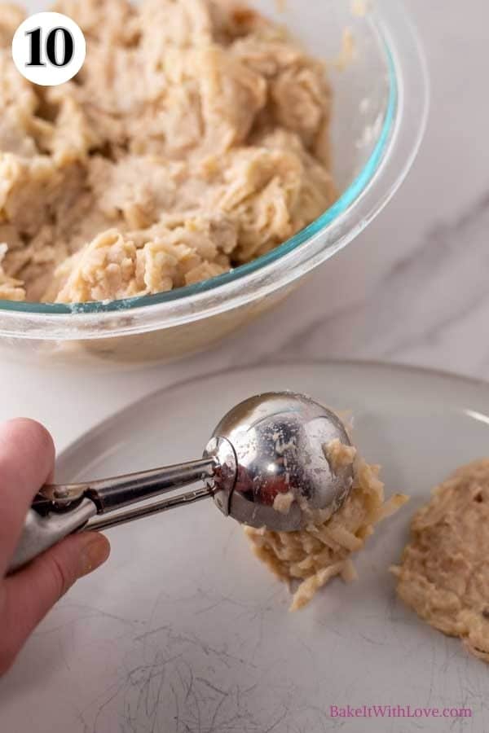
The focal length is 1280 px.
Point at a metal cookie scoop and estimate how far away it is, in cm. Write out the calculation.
Position in the image: (225, 470)
Edge pixels: (24, 526), (350, 443)
Apparent size = √((350 - 24)² + (526 - 443)²) = 336 px
Actual size ≈ 11.8 cm
Distance = focal length × actual size / apparent size = 1280 × 11.8 / 336 = 45.0 cm
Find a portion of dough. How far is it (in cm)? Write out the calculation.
Position in the image: (328, 533)
Edge pixels: (282, 580), (378, 466)
Apparent size = √((378 - 282)² + (580 - 466)²) = 149 px
Actual size ≈ 5.5 cm
Distance = focal length × actual size / apparent size = 1280 × 5.5 / 149 = 47.2 cm
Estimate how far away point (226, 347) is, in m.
0.543
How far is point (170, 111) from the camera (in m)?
0.535
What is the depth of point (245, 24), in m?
0.571
